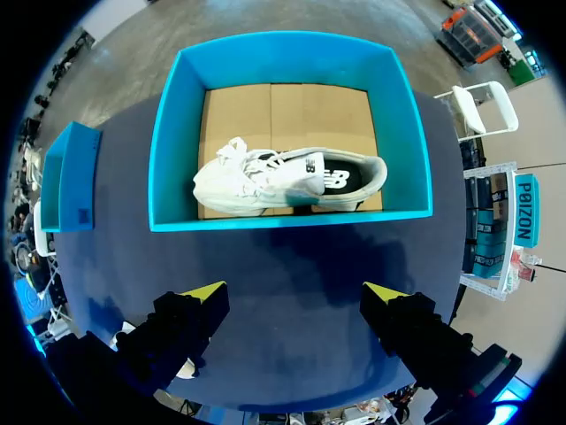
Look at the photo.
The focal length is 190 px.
A string stretched from point (x=409, y=112) to point (x=229, y=94) would measure 13.4 inches.
Looking through the camera, point (x=409, y=112) is about 8.4 inches away.
The vector from point (x=319, y=258) to point (x=364, y=150) has a length of 8.9 inches.
Point (x=350, y=236) sits 13.4 inches from the camera.
The camera is separated from point (x=332, y=367) by 13.9 inches.
Point (x=319, y=258) is at a depth of 13.3 inches.
The estimated depth of point (x=274, y=74) from the camera is 11.2 inches.
Point (x=229, y=94) is at a depth of 12.1 inches.
